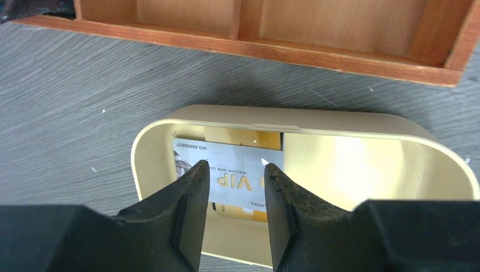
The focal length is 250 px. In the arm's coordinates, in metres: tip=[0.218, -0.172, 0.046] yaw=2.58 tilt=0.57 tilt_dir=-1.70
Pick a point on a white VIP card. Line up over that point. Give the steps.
White VIP card: at (237, 161)
Where the gripper would land: (246, 149)
Offset right in the image ≈ -0.007 m
Offset up in the image ≈ -0.011 m
Image right, in the arm's axes = (cos(yaw), sin(yaw)) = (cos(2.58), sin(2.58)) = (-0.846, 0.533)
Image up, in the arm's axes = (-sin(yaw), cos(yaw)) = (-0.533, -0.846)
Move = offset right · image right + offset up · image up = -0.007 · (-0.846, 0.533) + (-0.011) · (-0.533, -0.846) = (0.012, 0.006) m
Goal = tip + move = (0.218, -0.172) + (0.012, 0.006) = (0.230, -0.166) m
Distance to move = √(0.012² + 0.006²) = 0.013 m
Lined up before moving (within 0.02 m)? 0.013 < 0.02, so yes
